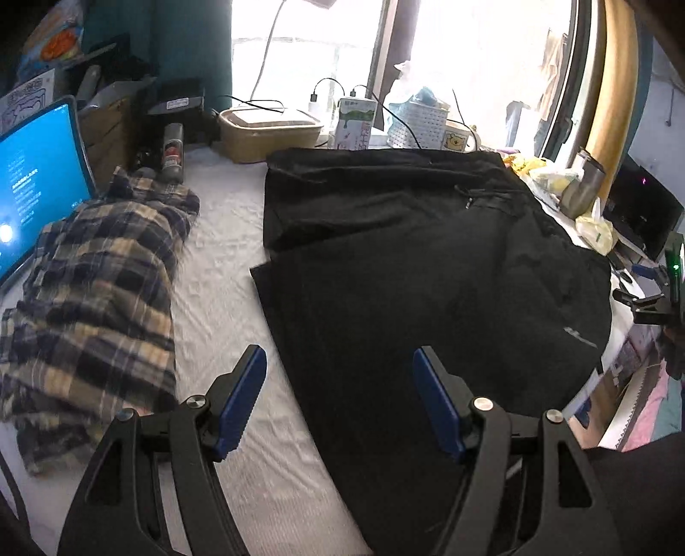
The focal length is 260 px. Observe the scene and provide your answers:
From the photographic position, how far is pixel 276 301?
17.2 cm

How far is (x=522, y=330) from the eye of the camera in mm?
183

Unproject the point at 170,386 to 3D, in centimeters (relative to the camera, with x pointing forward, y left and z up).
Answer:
(10.7, 8.8, -5.4)

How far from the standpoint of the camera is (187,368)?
0.13 metres

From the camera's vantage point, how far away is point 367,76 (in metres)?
0.50

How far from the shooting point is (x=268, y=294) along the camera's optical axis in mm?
177

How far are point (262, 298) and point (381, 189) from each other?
210 millimetres

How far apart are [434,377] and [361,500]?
0.08m

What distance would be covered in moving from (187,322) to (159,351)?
4.1 cm

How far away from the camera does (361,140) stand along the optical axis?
40.4cm

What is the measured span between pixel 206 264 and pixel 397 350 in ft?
0.52

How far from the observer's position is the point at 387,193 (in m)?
0.31

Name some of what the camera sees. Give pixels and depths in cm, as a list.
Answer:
- black pants (407, 265): 21.0 cm
- white-covered desk (223, 273): 19.1 cm

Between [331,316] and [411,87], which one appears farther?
[411,87]

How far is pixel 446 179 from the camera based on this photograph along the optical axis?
35.1cm

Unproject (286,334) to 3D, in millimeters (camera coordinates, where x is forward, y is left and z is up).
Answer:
(155, 32, -32)

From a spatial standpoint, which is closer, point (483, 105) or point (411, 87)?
point (411, 87)

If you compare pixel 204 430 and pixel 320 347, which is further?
pixel 320 347
